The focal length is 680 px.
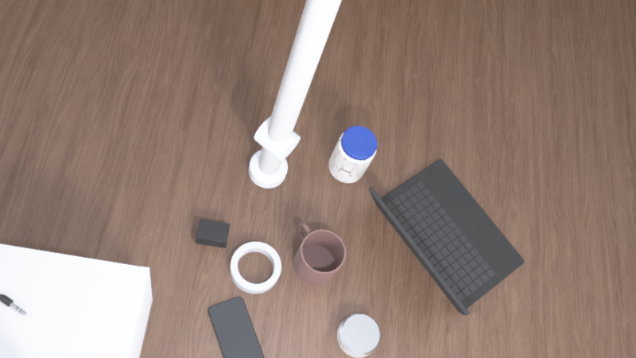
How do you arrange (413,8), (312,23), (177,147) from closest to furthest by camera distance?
(312,23)
(177,147)
(413,8)

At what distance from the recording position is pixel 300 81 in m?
1.131

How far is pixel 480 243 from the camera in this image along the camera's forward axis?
4.956 ft

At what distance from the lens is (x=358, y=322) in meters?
1.358

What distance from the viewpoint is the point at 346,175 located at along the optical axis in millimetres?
1481

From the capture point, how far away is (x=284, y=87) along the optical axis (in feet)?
3.833

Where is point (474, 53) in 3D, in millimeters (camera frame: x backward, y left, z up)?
(-1748, -406, 326)

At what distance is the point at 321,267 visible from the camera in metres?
1.423

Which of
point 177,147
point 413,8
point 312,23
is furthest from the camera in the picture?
point 413,8

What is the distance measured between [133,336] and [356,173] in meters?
0.597

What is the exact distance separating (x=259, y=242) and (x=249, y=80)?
40.6 cm

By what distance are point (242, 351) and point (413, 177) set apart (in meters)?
0.547

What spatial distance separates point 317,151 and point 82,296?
63.1 centimetres

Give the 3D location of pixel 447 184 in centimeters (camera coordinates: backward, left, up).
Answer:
(-155.6, -30.0, -1.4)

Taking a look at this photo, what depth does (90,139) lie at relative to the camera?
1445 millimetres

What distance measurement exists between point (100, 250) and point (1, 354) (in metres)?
0.336

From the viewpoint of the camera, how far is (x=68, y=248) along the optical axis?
1.342 metres

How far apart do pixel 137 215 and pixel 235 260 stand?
225 millimetres

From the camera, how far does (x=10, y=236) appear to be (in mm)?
1330

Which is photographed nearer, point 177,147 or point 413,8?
point 177,147

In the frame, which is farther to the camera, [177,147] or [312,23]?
[177,147]

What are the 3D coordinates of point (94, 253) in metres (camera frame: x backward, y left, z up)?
(-1.348, 0.443, -0.147)
